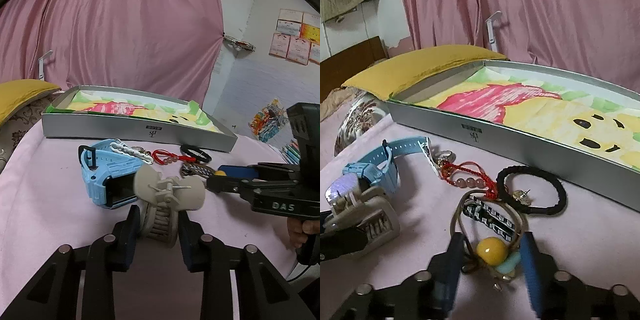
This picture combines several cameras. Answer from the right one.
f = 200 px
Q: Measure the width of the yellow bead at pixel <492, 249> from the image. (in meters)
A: Looks like 0.018 m.
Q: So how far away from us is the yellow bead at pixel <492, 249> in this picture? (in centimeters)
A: Somewhere near 11.0 cm.
